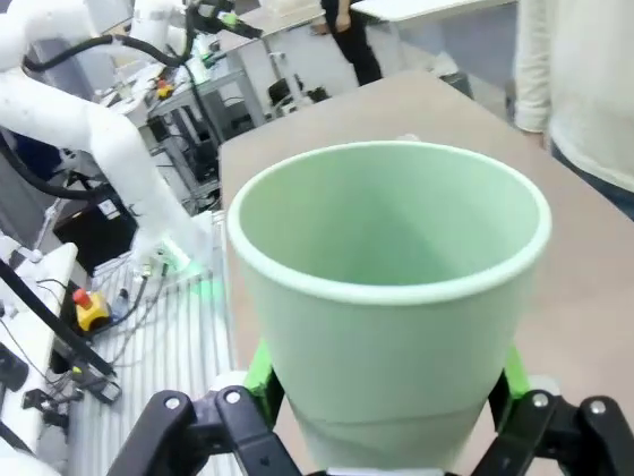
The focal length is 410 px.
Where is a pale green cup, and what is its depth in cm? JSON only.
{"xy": [388, 254], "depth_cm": 14.0}
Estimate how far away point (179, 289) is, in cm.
86.8
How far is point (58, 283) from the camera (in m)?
0.82
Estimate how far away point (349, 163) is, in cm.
12.6
